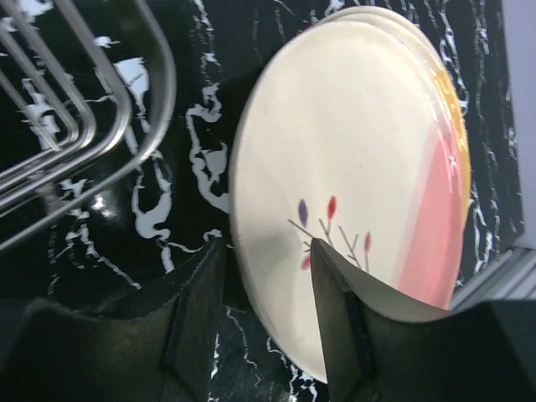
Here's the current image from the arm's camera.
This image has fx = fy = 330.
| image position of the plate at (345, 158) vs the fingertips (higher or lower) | higher |
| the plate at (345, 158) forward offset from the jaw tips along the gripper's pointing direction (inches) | 2 |
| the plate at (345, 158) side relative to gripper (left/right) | right |
